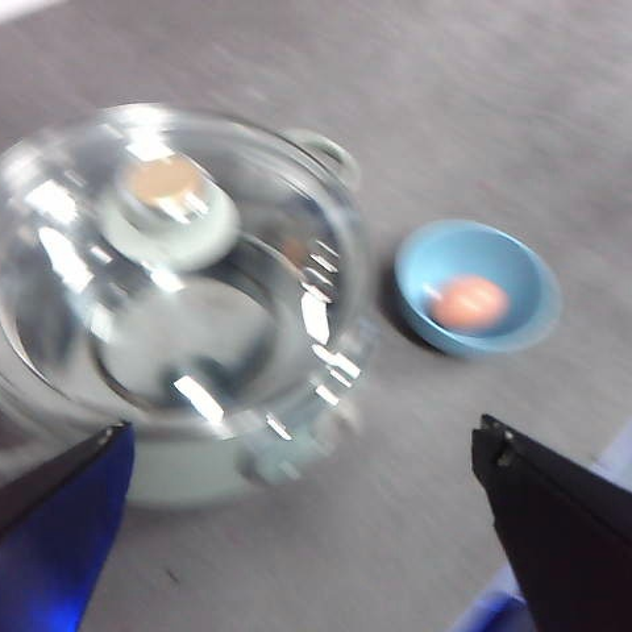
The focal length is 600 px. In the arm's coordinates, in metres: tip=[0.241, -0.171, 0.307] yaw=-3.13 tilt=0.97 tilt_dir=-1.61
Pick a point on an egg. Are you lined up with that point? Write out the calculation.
Egg: at (468, 300)
Going straight down, the gripper lands: below the image
Offset right in the image ≈ 0.143 m
Offset up in the image ≈ 0.224 m
Image right, in the arm's axes = (cos(yaw), sin(yaw)) = (cos(-3.13), sin(-3.13)) = (-1.000, -0.012)
Image up, in the arm's axes = (-sin(yaw), cos(yaw)) = (0.012, -1.000)
Move = offset right * image right + offset up * image up = 0.143 * (-1.000, -0.012) + 0.224 * (0.012, -1.000) = (-0.140, -0.226) m
New position = tip + move = (0.241, -0.171) + (-0.140, -0.226) = (0.101, -0.397) m
Distance to move = sqrt((-0.140)^2 + (-0.226)^2) = 0.266 m
Lined up (within 0.02 m)? 0.266 >= 0.02, so no
